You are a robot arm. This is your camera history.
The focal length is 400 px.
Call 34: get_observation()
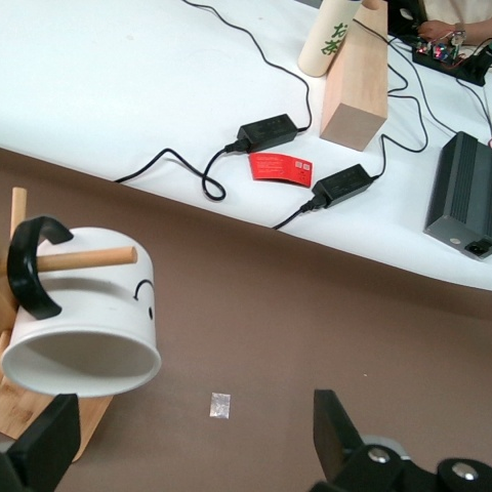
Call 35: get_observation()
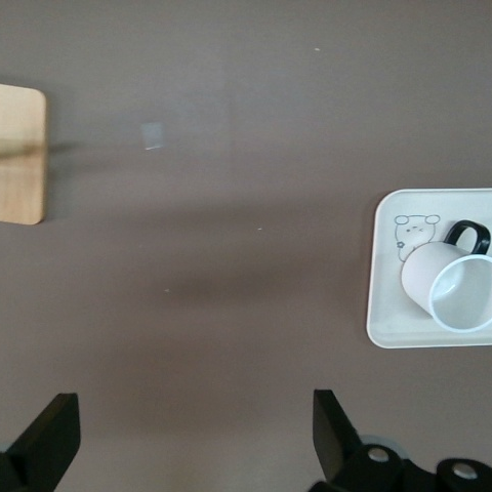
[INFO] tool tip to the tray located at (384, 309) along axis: 37.5 centimeters
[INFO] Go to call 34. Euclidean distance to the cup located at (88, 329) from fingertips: 8.6 centimeters
